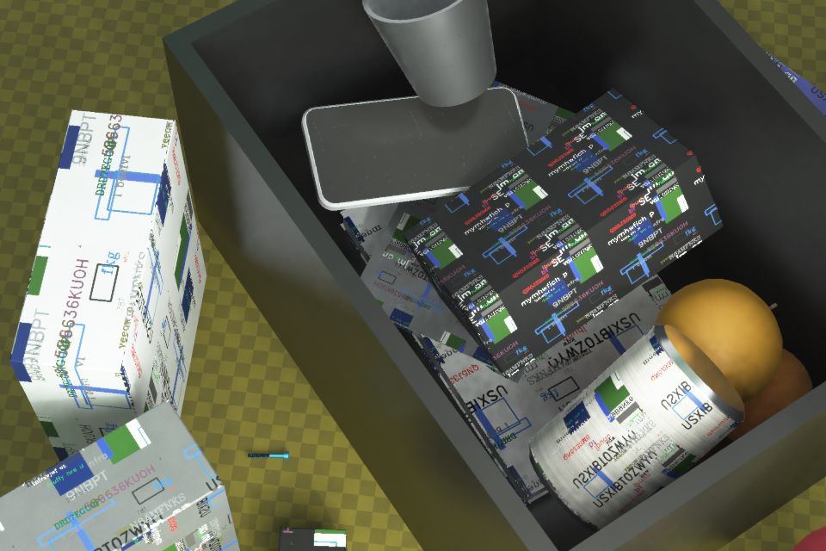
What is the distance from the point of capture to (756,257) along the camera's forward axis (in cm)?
100.7

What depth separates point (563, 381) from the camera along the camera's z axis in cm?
101.2

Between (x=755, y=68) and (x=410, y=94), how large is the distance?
0.288 metres

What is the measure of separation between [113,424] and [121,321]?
8.5 centimetres

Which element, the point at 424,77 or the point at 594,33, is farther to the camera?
the point at 594,33

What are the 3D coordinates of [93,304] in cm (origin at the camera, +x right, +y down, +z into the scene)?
(-17.8, 1.6, 83.1)

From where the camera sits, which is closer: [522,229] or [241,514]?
[522,229]

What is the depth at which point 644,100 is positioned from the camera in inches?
40.68

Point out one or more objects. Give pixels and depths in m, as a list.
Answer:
- bolt (271, 455): 1.000 m

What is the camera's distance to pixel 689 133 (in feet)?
3.287

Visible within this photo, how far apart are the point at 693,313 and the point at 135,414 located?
1.107 ft

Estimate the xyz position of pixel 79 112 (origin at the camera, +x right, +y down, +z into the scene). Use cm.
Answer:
(-19.9, -9.7, 89.0)

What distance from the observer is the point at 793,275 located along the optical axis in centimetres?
97.6

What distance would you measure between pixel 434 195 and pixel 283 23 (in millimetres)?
143

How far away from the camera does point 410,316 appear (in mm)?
1014

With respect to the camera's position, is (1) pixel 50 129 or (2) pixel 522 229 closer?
(2) pixel 522 229

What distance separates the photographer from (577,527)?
983mm

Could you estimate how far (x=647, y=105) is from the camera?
103.4 centimetres
